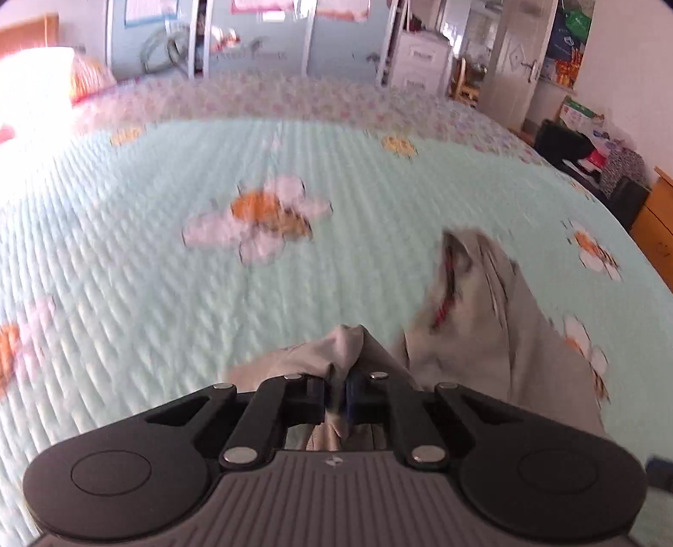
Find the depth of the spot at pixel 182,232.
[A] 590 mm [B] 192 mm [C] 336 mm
[C] 336 mm
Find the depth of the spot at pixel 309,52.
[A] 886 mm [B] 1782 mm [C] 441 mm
[B] 1782 mm
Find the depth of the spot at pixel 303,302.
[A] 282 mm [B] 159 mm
[A] 282 mm
